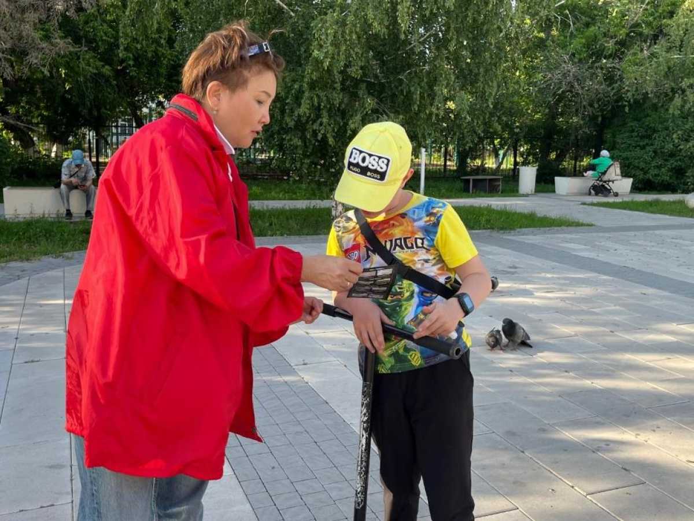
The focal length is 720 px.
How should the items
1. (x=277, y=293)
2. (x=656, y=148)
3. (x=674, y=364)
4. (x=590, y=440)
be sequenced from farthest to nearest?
(x=656, y=148)
(x=674, y=364)
(x=590, y=440)
(x=277, y=293)

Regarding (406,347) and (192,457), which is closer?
(192,457)

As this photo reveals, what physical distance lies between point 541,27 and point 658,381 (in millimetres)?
14936

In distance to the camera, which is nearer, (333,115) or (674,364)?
(674,364)

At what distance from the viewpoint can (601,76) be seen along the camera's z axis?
70.9 feet

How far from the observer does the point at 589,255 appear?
9.84 meters

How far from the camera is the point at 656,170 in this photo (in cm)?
2228

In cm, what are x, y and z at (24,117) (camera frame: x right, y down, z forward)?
(-888, -394, 1975)

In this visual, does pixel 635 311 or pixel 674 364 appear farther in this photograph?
pixel 635 311

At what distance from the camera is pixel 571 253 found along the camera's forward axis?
32.5ft

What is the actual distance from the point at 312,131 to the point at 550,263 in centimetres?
400

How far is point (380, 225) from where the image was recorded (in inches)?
88.0

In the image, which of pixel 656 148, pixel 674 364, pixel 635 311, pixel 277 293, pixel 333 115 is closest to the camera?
pixel 277 293

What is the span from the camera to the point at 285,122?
10.6 meters

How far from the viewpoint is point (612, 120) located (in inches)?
950

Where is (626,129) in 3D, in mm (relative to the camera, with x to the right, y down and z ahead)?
(9025, -4228, 23188)

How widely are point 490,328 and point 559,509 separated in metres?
3.03

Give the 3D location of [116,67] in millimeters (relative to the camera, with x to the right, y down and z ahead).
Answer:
(-6030, -5047, 18797)

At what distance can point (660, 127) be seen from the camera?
872 inches

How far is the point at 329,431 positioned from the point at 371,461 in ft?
1.58

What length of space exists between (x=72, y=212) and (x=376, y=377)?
39.4 feet

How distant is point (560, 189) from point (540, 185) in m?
2.86

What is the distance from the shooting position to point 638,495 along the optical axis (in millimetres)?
3236
